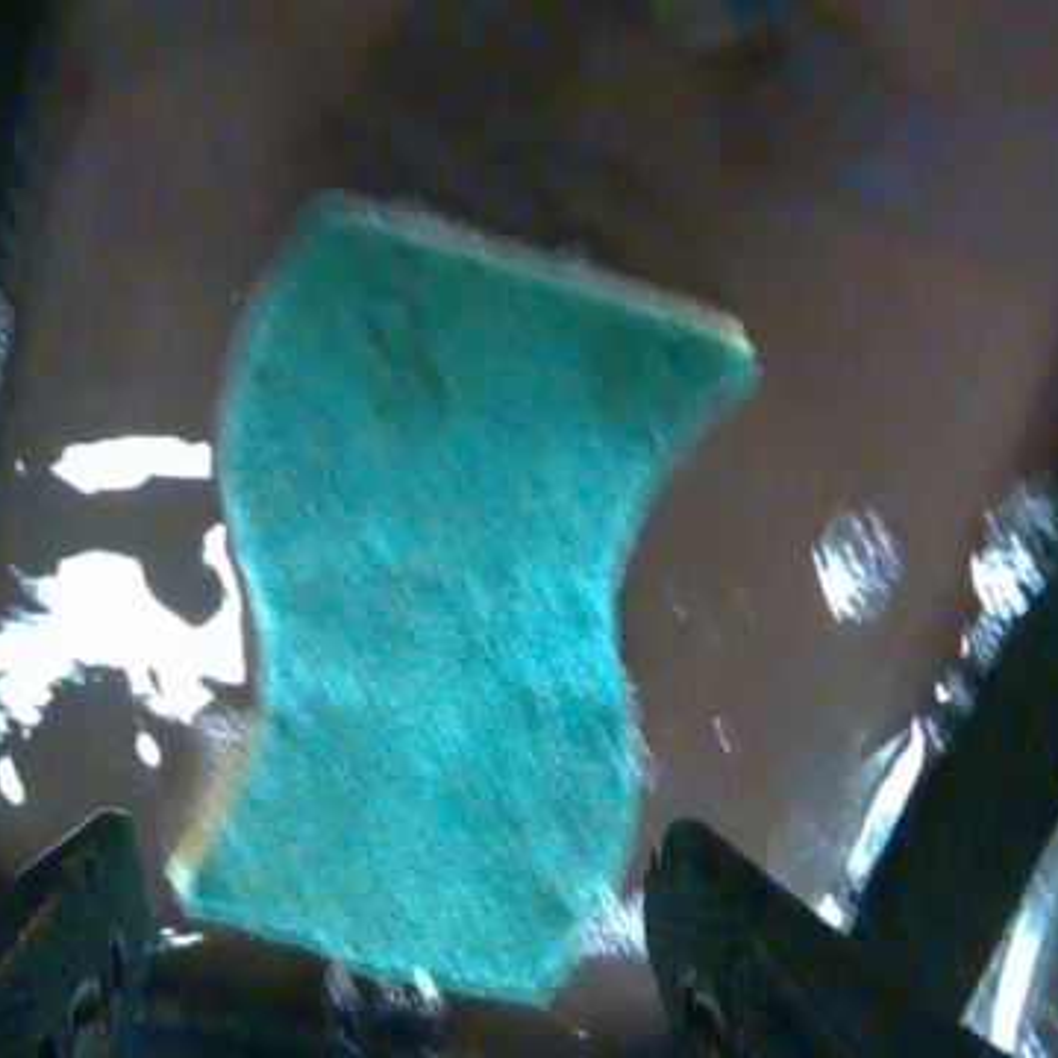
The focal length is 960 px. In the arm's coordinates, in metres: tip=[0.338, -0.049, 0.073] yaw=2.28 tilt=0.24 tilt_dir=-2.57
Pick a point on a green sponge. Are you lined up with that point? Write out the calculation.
Green sponge: at (451, 589)
Where the gripper would land: (383, 633)
Error right in the picture ≈ 0.011 m
Error up in the picture ≈ 0.009 m
Picture right, in the arm's axes = (cos(yaw), sin(yaw)) = (cos(2.28), sin(2.28)) = (-0.651, 0.759)
Picture up, in the arm's axes = (-sin(yaw), cos(yaw)) = (-0.759, -0.651)
Move = error right × picture right + error up × picture up = 0.011 × (-0.651, 0.759) + 0.009 × (-0.759, -0.651) = (-0.014, 0.002) m
New position = tip + move = (0.338, -0.049) + (-0.014, 0.002) = (0.324, -0.047) m
Distance to move = √((-0.014)² + 0.002²) = 0.014 m
Lined up (within 0.02 m)? 0.014 < 0.02, so yes
